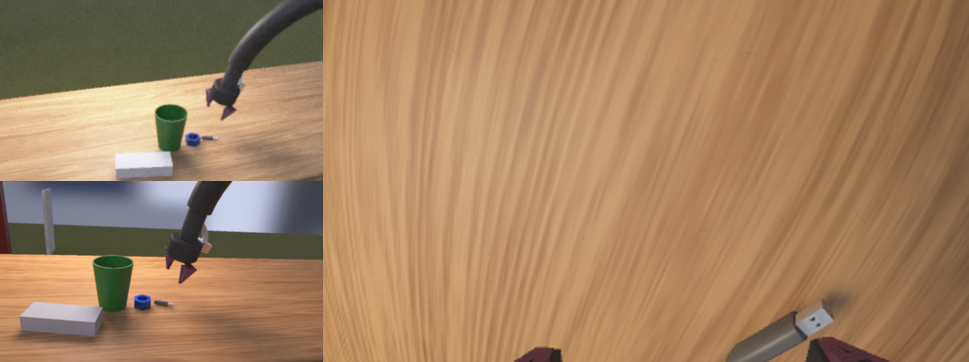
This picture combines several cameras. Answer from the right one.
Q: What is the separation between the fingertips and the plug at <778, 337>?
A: ~67 millimetres
